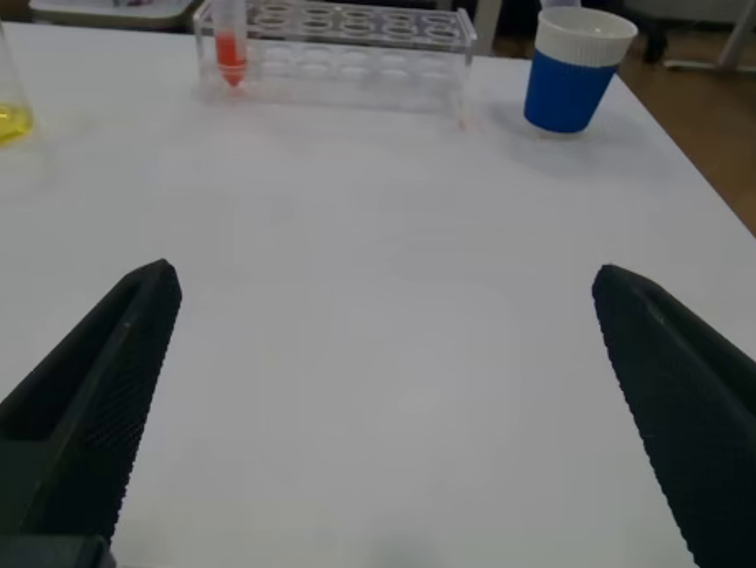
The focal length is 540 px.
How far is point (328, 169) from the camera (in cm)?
42.7
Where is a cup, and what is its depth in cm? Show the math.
Position in the image: (584, 38)
Opposite edges: (533, 64), (611, 76)
Size in the image = sqrt((611 - 533)^2 + (76 - 64)^2) = 79 px
Physical size: about 6.4 cm
Depth = focal length * physical size / size in the image = 540 * 6.4 / 79 = 43.7 cm
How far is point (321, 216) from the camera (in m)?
0.383
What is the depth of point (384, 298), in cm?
32.6
